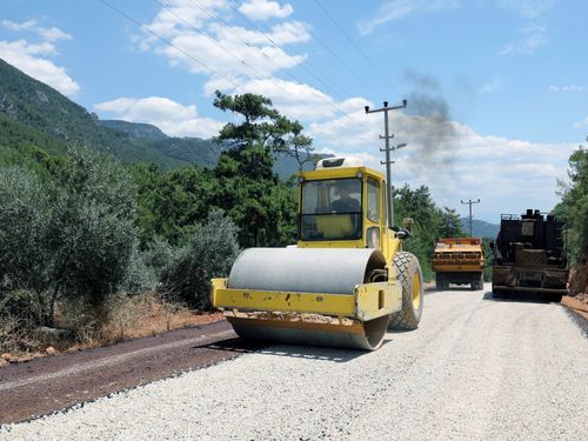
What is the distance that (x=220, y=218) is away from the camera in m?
18.5

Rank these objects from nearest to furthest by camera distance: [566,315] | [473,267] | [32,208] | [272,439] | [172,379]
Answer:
[272,439], [172,379], [32,208], [566,315], [473,267]

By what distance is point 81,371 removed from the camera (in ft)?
24.3

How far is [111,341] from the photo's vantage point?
10722mm

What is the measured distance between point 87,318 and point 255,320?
14.5 ft

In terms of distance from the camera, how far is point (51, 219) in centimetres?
1100

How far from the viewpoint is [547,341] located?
10.4m

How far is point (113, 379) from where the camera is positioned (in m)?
6.85

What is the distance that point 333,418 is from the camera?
216 inches

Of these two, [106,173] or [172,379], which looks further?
[106,173]

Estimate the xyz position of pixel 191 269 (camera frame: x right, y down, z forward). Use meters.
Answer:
(-3.36, 1.61, 17.53)

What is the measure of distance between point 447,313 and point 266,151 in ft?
48.1

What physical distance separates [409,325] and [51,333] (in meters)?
7.34

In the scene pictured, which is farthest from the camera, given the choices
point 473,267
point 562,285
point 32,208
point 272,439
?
point 473,267

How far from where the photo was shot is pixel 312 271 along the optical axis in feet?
27.7

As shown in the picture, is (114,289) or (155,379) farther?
(114,289)

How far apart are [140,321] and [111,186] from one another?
3223 mm

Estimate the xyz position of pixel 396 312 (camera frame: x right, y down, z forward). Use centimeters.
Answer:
(197, 176, 1045)

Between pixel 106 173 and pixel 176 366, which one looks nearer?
pixel 176 366

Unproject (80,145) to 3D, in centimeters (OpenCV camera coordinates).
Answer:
(-490, -173, 1225)

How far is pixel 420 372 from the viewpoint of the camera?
759 centimetres

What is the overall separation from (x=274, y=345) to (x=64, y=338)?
4.75 metres

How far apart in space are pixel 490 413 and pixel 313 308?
299 cm
